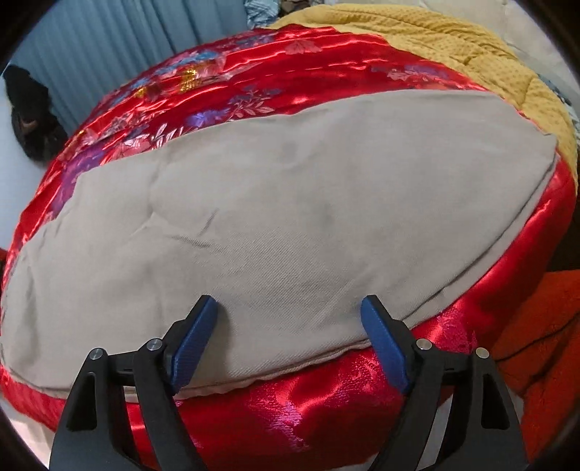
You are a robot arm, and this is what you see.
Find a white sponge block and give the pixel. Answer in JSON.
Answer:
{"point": null}
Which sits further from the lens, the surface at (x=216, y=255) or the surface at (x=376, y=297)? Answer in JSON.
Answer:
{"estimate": "surface at (x=216, y=255)"}
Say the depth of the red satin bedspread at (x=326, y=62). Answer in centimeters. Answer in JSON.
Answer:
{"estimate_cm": 31.7}
